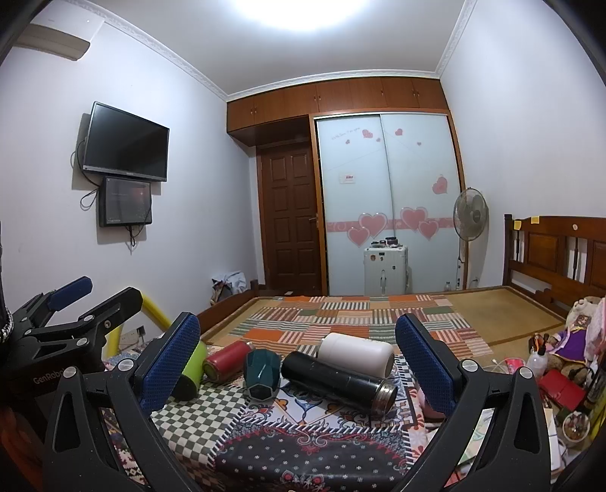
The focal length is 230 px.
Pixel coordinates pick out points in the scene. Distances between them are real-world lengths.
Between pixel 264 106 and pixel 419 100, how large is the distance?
1733mm

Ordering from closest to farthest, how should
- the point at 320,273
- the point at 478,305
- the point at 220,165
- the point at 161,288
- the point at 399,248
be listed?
the point at 478,305, the point at 161,288, the point at 399,248, the point at 220,165, the point at 320,273

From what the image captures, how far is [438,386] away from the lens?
0.070 metres

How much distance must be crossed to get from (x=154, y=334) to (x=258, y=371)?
1432 mm

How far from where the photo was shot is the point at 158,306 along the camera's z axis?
1438 mm

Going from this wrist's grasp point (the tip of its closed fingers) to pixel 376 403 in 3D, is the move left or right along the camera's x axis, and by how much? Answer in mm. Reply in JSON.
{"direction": "right", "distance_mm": 113}

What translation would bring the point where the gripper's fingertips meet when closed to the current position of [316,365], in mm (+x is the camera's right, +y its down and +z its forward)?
(33, 159, 234)

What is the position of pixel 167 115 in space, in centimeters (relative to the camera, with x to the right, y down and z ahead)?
(-106.1, -111.4, 147.4)

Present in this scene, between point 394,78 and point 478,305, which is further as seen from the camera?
point 394,78

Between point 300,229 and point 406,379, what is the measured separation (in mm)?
2703

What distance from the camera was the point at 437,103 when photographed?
180.9 centimetres

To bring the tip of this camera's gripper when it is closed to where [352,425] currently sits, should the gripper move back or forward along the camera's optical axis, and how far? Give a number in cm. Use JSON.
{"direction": "forward", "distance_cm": 14.2}

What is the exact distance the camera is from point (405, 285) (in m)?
1.812

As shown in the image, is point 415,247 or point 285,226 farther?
point 285,226

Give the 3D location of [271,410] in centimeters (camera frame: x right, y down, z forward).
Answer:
(-4.1, 26.6, 32.3)

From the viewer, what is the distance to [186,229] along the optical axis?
1814 mm

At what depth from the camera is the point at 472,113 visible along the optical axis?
52.76 inches

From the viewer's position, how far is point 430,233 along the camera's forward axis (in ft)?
6.681

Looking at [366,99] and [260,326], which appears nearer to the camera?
[260,326]

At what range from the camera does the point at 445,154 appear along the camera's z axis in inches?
74.39

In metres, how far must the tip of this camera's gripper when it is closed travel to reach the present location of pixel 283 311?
1.261

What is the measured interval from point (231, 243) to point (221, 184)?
672 mm

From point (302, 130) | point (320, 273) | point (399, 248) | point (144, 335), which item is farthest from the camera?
point (320, 273)

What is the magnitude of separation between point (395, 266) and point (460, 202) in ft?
2.501

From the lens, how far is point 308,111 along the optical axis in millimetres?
2188

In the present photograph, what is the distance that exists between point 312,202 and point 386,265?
4.663 feet

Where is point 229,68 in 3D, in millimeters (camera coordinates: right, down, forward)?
(-681, -1844, 1769)
